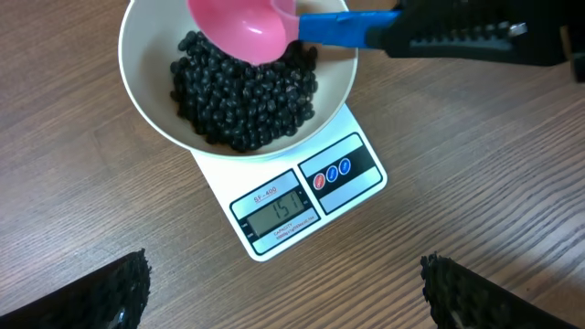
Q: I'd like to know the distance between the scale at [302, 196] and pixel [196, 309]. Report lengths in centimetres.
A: 14.4 cm
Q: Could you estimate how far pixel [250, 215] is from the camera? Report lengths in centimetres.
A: Roughly 27.1 cm from the viewpoint.
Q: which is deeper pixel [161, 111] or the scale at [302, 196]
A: It would be the scale at [302, 196].
